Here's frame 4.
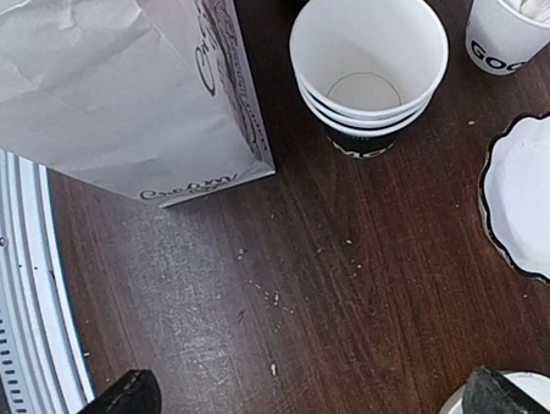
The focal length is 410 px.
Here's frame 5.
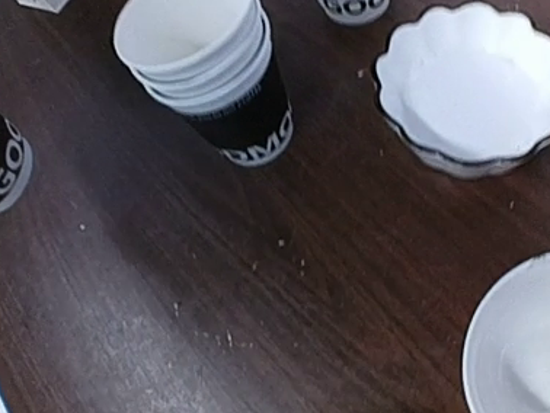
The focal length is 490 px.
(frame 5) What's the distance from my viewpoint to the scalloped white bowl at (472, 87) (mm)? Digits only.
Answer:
341
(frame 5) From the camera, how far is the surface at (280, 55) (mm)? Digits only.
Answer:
417
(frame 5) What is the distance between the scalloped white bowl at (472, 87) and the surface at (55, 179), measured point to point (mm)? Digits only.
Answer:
374
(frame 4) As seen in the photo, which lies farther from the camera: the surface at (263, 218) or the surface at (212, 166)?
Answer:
surface at (263, 218)
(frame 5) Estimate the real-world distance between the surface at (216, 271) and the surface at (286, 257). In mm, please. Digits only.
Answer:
53
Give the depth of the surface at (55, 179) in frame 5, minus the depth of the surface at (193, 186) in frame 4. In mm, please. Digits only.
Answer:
119
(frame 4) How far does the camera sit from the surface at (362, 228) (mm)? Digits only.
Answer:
336
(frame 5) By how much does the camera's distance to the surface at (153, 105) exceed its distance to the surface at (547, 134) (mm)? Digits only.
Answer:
159
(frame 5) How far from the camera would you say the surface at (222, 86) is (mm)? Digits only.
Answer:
277
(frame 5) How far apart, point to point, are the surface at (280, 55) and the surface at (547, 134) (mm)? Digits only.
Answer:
235
